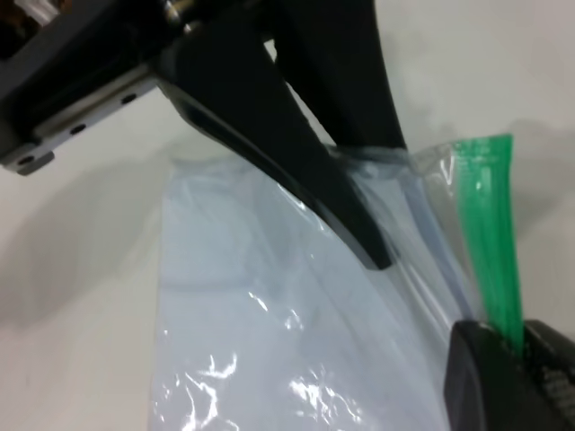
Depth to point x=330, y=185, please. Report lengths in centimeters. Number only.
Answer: 14.7
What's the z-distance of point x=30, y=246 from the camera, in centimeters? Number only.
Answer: 42.5
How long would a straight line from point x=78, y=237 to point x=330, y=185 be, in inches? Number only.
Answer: 11.9
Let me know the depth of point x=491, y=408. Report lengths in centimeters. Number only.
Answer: 9.6
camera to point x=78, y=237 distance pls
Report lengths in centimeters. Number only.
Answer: 40.2
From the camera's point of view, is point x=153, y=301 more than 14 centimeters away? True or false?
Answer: True.
